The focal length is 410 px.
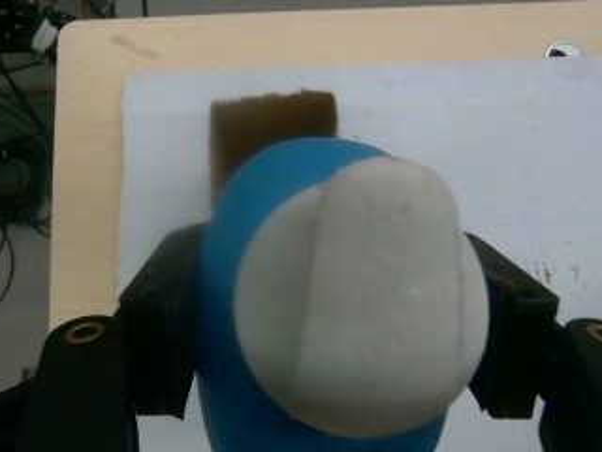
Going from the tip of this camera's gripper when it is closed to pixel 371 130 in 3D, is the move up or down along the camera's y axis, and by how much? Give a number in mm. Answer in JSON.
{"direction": "up", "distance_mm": 121}

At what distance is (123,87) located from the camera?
1.633 ft

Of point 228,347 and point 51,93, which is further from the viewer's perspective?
point 51,93

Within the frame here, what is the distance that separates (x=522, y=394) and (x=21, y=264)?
1322 mm

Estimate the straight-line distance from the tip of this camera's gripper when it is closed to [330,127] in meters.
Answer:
0.23

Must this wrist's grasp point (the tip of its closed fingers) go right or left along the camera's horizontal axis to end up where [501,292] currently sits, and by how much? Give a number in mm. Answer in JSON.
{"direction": "right", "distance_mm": 34}

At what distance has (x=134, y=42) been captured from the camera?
508 millimetres

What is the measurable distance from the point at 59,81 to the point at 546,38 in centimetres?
62.7

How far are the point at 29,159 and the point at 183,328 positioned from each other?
4.208 feet

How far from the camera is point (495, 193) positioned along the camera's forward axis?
0.49 metres

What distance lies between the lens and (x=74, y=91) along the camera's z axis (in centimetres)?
49.5

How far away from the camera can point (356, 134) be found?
489mm

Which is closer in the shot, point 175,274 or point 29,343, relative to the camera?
point 175,274

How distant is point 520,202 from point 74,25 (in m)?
0.59

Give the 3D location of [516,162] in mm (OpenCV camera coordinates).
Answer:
(254, -75, 495)

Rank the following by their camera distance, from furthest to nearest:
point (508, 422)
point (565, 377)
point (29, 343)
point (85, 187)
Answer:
point (29, 343), point (85, 187), point (508, 422), point (565, 377)

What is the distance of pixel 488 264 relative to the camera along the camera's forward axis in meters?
0.09

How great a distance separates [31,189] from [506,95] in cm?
116.2

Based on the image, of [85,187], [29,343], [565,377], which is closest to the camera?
[565,377]

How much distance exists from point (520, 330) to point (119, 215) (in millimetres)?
467

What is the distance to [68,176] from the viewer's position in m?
0.48

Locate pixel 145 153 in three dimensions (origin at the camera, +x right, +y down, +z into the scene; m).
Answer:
(-0.186, -0.087, 0.478)

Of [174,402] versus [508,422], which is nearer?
[174,402]

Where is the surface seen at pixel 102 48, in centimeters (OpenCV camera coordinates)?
(-25.3, -22.7, 50.5)

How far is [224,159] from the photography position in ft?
1.00

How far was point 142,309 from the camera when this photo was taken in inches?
2.66

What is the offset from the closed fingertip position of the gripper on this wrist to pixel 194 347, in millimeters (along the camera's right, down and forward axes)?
(-25, 17, -31)
